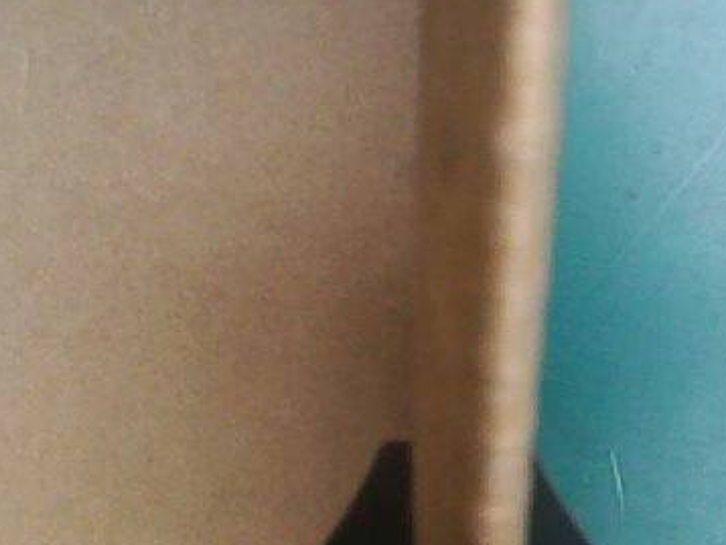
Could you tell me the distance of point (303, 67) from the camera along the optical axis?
0.157m

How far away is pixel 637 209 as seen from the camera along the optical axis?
0.178m

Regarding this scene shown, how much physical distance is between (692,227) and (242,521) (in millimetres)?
95

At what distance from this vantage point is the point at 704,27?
0.169 m

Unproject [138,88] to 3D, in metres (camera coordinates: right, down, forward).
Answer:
(-0.035, -0.029, 0.161)

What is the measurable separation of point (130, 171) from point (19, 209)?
0.020 m

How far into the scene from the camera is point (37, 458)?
7.17 inches

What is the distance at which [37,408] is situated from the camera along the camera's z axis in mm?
179

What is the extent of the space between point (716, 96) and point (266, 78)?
0.078m

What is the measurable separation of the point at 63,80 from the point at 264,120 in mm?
32

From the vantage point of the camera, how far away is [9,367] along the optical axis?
0.178m

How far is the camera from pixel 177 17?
0.157 metres

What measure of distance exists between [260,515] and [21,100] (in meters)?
0.080

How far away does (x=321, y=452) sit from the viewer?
0.172 meters

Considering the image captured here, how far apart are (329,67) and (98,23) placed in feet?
0.120

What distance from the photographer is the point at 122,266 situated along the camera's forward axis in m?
0.170

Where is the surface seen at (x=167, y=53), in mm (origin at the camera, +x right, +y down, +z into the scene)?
(-30, -34, 159)

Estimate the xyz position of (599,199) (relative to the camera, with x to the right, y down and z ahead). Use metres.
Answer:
(0.043, -0.013, 0.179)
